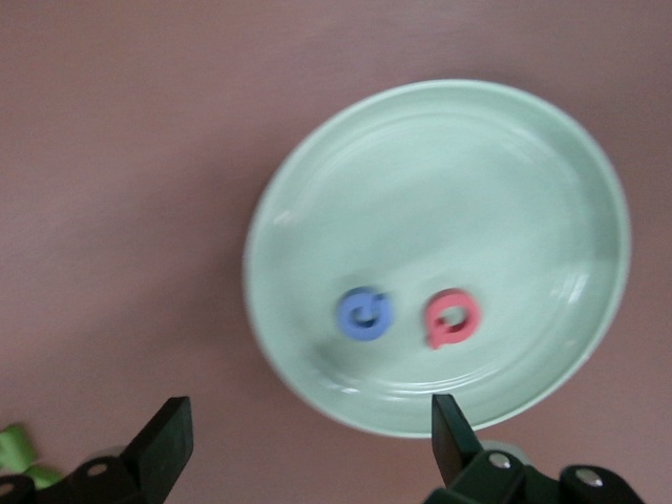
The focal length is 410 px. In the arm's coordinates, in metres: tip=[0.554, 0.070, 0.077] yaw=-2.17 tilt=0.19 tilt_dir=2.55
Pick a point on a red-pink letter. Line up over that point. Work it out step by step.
Red-pink letter: at (452, 318)
Going straight down, the gripper lands at: (318, 316)
Error right in the picture ≈ 0.079 m
Error up in the picture ≈ -0.004 m
Picture right, in the arm's axes = (cos(yaw), sin(yaw)) = (cos(-2.17), sin(-2.17)) = (-0.564, -0.826)
Picture up, in the arm's axes = (-sin(yaw), cos(yaw)) = (0.826, -0.564)
Move = error right × picture right + error up × picture up = 0.079 × (-0.564, -0.826) + (-0.004) × (0.826, -0.564) = (-0.048, -0.063) m
Goal = tip + move = (0.554, 0.070) + (-0.048, -0.063) = (0.506, 0.007) m
Distance to move = √((-0.048)² + (-0.063)²) = 0.079 m
Already lined up (within 0.02 m)? 0.079 ≥ 0.02, so no
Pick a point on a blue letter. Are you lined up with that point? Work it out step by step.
Blue letter: at (364, 313)
Going straight down, the gripper lands at: (318, 316)
Error right in the picture ≈ 0.027 m
Error up in the picture ≈ 0.003 m
Picture right, in the arm's axes = (cos(yaw), sin(yaw)) = (cos(-2.17), sin(-2.17)) = (-0.564, -0.826)
Picture up, in the arm's axes = (-sin(yaw), cos(yaw)) = (0.826, -0.564)
Move = error right × picture right + error up × picture up = 0.027 × (-0.564, -0.826) + 0.003 × (0.826, -0.564) = (-0.013, -0.024) m
Goal = tip + move = (0.554, 0.070) + (-0.013, -0.024) = (0.541, 0.046) m
Distance to move = √((-0.013)² + (-0.024)²) = 0.027 m
Lined up (within 0.02 m)? 0.027 ≥ 0.02, so no
